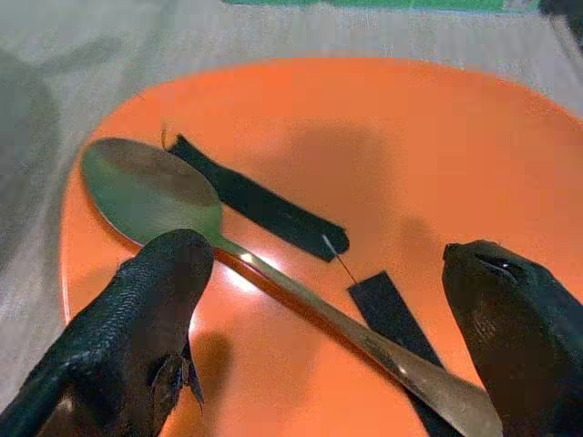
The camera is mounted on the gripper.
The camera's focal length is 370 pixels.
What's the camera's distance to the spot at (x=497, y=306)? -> approx. 7.7 cm
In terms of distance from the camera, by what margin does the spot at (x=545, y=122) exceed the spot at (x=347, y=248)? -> approx. 2.9 cm
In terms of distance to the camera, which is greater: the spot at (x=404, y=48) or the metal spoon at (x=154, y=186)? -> the spot at (x=404, y=48)
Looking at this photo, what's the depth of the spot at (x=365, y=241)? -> approx. 15.6 cm
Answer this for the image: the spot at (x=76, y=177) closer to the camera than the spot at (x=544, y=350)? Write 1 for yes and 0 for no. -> 0
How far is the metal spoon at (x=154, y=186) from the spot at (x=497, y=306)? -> approx. 13.0 cm
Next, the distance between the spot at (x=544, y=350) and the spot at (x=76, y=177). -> approx. 17.9 cm
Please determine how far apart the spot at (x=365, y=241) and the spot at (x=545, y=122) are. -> approx. 11.5 cm
